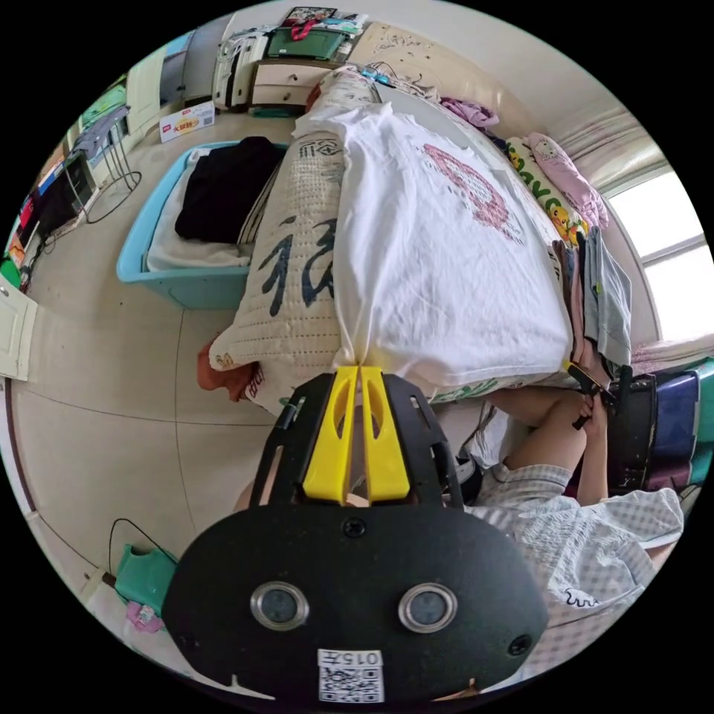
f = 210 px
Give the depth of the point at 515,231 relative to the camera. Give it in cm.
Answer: 33.8 centimetres
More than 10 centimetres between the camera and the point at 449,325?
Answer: yes
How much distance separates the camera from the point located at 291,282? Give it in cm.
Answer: 16.7 centimetres
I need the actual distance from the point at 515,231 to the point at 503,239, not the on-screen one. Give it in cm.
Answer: 13.0 centimetres
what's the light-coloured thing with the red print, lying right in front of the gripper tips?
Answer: a white T-shirt
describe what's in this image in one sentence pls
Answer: A fisheye view of a bedroom where a black gripper with yellow jaws is at the edge of a white T-shirt spread on a bed, with a blue tub of clothes on the floor to the left and a seated person in checked clothing to the right.
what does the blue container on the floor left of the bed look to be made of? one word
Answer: plastic
